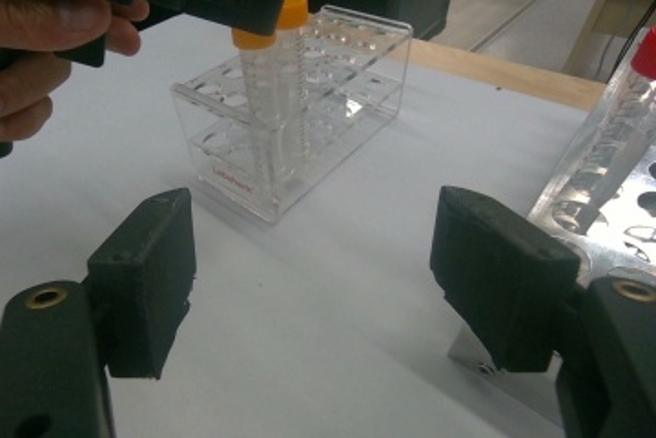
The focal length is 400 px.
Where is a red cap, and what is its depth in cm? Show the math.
Position in the image: (651, 59)
Opposite edges: (651, 30), (651, 77)
Size in the image = 77 - 30 = 47 px
True size ≈ 1.4 cm
Distance = focal length * true size / size in the image = 400 * 1.4 / 47 = 11.9 cm
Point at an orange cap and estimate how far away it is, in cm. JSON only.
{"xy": [292, 19], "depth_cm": 19.1}
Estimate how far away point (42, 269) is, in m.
0.243
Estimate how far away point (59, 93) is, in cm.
39.3
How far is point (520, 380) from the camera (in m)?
0.167
